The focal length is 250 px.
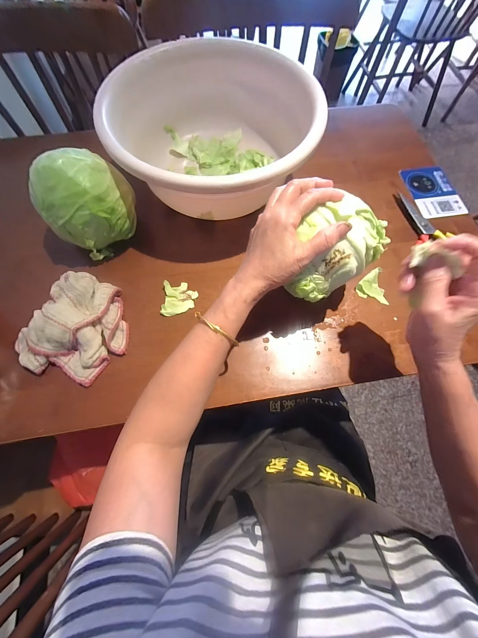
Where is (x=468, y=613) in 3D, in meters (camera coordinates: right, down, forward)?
(0.151, 0.194, 0.162)

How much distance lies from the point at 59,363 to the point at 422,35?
224.8cm

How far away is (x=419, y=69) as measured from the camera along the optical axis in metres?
1.790

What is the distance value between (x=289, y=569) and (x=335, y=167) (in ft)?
2.024

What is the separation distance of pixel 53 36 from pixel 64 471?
2.837 ft

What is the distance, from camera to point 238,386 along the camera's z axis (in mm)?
343

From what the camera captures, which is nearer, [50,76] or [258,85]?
[258,85]

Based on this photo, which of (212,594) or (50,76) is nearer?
(212,594)

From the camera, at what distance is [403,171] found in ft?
1.621

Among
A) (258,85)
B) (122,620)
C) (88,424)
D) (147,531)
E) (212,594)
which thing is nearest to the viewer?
(122,620)

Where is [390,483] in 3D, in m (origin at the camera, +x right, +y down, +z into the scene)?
(0.581, 0.629, 0.940)

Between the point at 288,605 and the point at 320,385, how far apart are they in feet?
0.710

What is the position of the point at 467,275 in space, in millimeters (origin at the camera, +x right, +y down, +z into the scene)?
(219, -42, 236)

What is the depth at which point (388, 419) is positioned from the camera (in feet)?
3.368

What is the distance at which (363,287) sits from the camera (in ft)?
1.278

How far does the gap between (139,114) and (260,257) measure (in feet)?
1.295

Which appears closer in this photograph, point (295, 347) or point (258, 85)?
point (295, 347)

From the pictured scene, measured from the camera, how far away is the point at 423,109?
5.710 feet

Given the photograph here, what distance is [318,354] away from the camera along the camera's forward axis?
1.177ft

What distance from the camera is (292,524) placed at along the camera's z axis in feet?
0.798

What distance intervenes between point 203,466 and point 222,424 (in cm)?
9.8

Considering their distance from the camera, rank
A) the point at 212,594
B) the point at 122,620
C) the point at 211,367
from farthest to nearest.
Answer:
1. the point at 211,367
2. the point at 212,594
3. the point at 122,620

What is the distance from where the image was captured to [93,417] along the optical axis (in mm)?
330
